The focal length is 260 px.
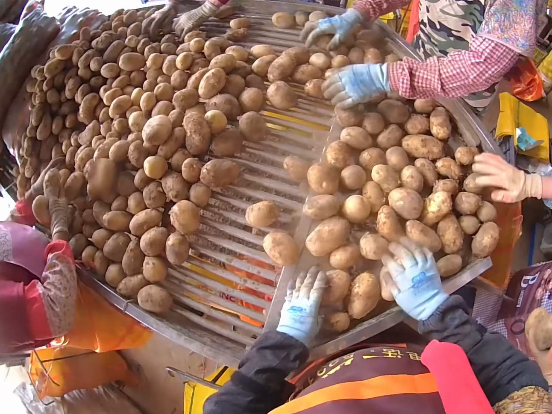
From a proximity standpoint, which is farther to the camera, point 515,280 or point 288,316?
point 515,280

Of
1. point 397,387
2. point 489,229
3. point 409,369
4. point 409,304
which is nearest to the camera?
point 397,387

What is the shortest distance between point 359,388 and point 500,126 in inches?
59.04

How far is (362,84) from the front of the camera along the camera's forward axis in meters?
0.479

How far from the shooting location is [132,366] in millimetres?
1293

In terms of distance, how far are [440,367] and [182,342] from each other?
473 mm

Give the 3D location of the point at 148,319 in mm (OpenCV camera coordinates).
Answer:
(-286, 237, 482)

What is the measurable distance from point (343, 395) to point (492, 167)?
537 mm

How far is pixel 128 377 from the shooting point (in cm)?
120.0

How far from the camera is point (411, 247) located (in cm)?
38.9

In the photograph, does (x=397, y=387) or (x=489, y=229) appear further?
(x=489, y=229)

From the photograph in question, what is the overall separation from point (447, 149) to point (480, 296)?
0.602m

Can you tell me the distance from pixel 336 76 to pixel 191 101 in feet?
1.153

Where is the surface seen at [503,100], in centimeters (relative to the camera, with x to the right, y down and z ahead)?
(124.0, -62.6, 96.1)

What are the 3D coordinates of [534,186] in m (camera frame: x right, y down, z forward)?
(0.564, -0.054, 0.363)

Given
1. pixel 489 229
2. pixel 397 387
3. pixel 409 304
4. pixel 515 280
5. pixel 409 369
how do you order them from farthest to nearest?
1. pixel 515 280
2. pixel 489 229
3. pixel 409 304
4. pixel 409 369
5. pixel 397 387

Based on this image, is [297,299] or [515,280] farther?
[515,280]

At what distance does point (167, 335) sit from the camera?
0.474 m

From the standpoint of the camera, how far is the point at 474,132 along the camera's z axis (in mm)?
497

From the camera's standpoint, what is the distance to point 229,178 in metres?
0.551

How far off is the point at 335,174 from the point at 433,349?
0.370 metres

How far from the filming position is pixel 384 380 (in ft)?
0.708

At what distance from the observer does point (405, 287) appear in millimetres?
357
